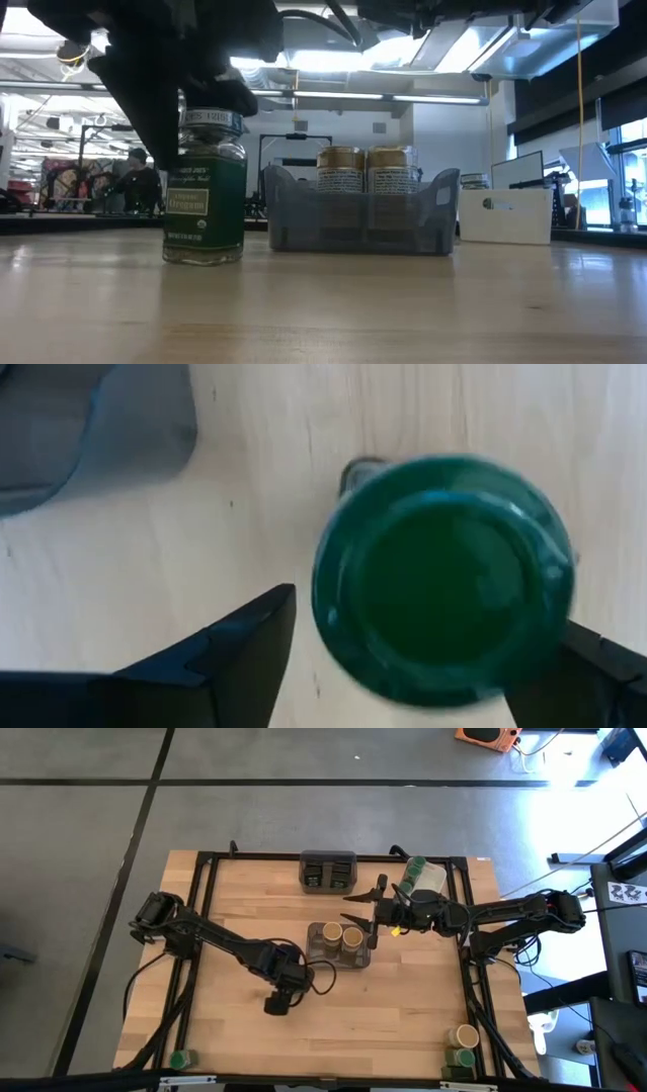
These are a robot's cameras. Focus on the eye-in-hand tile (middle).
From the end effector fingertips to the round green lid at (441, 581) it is 4.7 centimeters.
